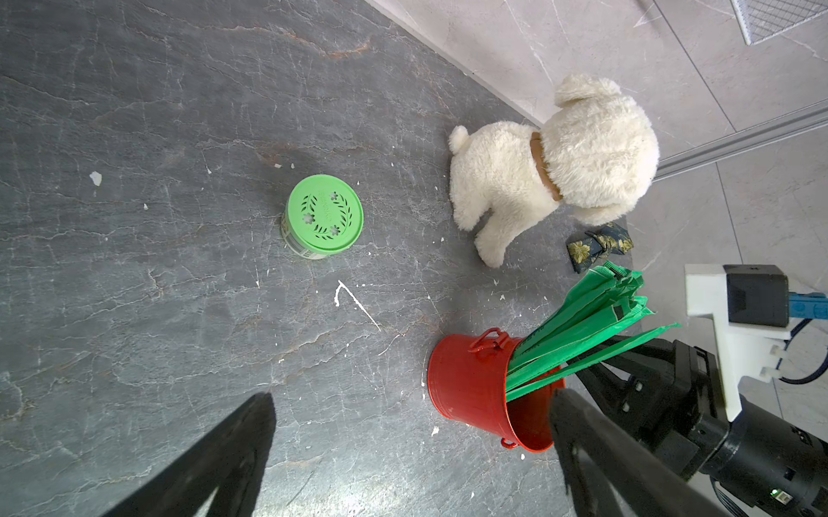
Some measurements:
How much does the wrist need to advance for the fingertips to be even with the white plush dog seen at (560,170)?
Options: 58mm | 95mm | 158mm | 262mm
262mm

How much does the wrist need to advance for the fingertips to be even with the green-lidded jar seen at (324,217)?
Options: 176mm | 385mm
176mm

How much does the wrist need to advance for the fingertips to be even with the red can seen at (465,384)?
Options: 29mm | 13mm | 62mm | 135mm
135mm

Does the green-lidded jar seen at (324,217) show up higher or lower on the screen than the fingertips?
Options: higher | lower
higher

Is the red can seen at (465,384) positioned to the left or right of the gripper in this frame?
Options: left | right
right

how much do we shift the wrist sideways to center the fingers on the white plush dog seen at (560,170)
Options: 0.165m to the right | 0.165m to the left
0.165m to the right

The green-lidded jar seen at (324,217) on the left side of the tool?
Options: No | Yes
Yes

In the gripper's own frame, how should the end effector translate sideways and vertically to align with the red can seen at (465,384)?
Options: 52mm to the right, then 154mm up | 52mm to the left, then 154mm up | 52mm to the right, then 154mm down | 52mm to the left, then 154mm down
52mm to the right, then 154mm down

